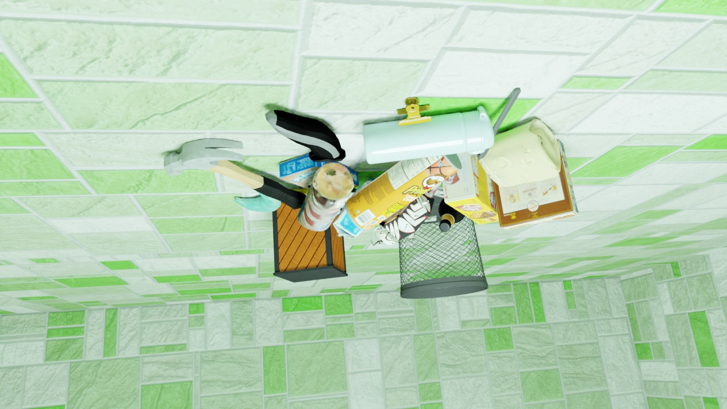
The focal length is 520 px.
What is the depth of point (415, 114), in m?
0.78
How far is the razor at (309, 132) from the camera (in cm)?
81.2
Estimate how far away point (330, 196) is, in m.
0.96
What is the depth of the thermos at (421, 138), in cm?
84.5
